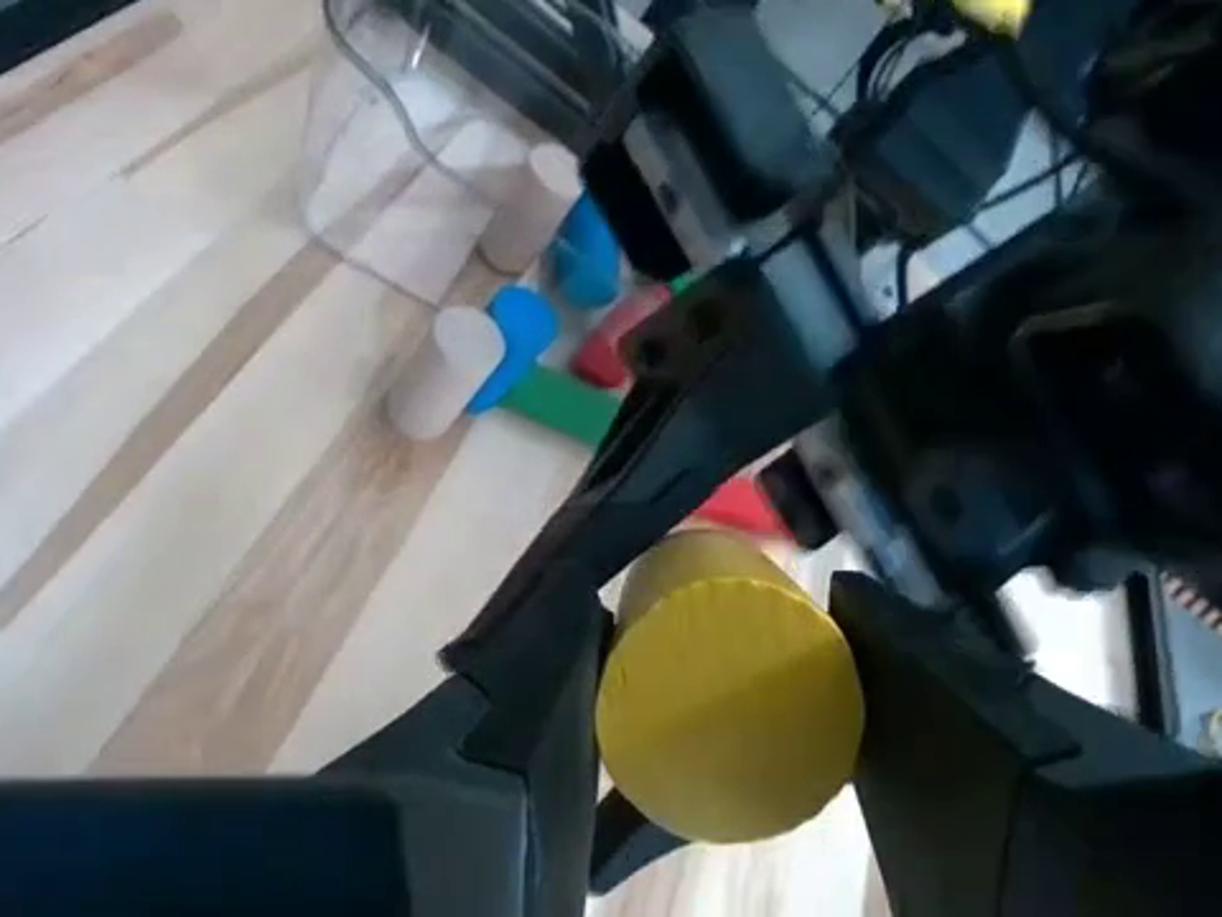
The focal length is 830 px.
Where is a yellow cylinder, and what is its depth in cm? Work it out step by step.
Position in the image: (726, 704)
Edges: (623, 792), (810, 604)
Span in the image = sqrt((810 - 623)**2 + (792 - 604)**2) = 265 px
Real span ~ 3.0 cm
Distance from the camera = focal length * real span / span in the image = 830 * 3.0 / 265 = 9.4 cm
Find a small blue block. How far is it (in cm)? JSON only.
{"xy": [523, 317], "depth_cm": 33.9}
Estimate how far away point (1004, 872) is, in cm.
6.3
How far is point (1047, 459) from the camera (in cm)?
14.3
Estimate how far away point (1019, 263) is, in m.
0.153
